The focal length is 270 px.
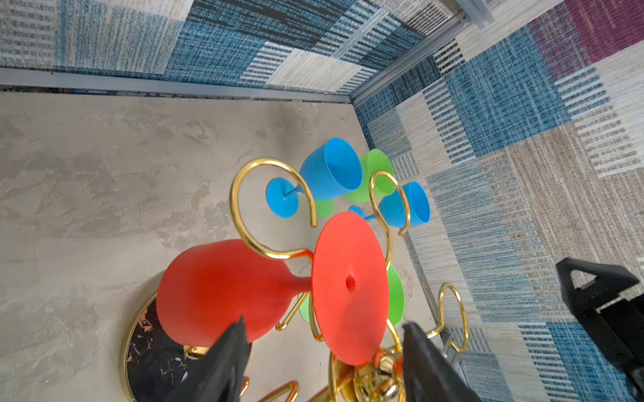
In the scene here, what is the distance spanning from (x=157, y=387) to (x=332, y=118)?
1.977 feet

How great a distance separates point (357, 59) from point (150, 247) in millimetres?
571

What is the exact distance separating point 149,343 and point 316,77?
583mm

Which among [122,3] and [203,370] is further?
[122,3]

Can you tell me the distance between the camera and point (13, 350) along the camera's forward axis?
26.8 centimetres

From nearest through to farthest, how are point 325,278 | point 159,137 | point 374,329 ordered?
point 325,278 → point 374,329 → point 159,137

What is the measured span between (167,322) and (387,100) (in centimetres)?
77.2

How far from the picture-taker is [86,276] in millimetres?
315

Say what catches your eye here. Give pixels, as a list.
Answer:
- red wine glass [219, 284]

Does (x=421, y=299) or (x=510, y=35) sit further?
(x=421, y=299)

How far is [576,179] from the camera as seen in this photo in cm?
56.8

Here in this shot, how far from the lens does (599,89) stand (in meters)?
0.51

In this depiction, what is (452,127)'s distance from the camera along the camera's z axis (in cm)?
70.7

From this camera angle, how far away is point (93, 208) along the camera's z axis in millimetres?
333

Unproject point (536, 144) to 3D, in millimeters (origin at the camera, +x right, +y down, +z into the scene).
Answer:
(479, -120, 598)

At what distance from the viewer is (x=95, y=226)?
12.99 inches

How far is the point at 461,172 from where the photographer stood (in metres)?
0.72

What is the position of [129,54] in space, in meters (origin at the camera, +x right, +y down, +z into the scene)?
(-0.274, -0.196, 0.379)
